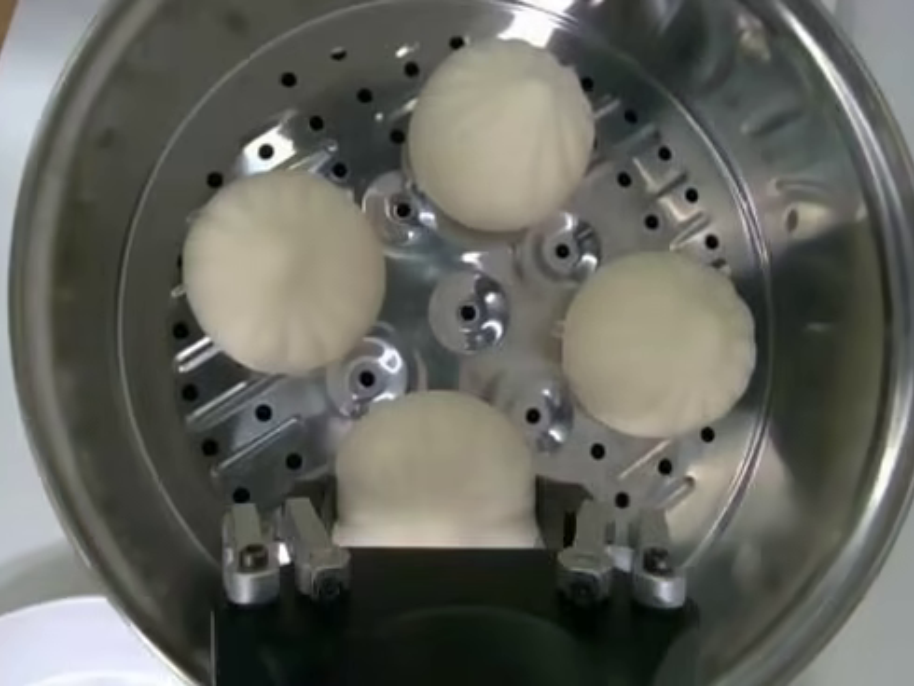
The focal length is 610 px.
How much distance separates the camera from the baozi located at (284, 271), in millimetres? 204
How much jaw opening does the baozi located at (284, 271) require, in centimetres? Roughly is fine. 7
